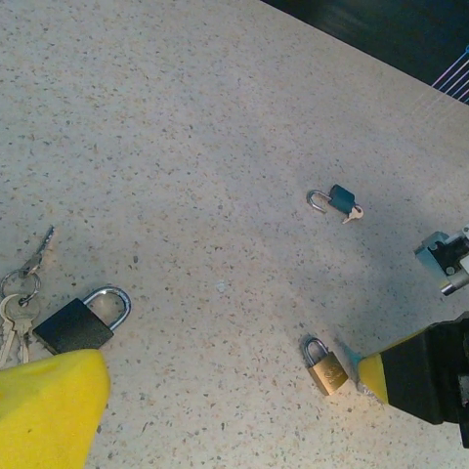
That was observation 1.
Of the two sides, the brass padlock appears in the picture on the right.
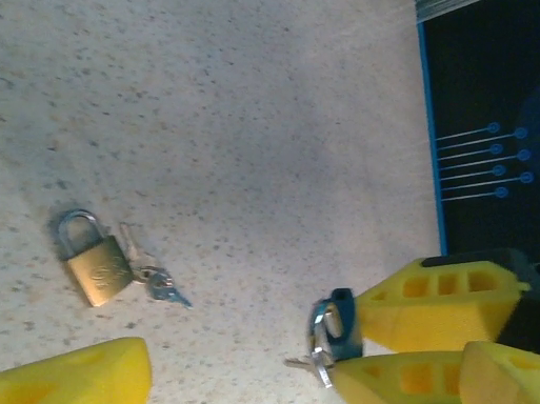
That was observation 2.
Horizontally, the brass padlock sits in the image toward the left.
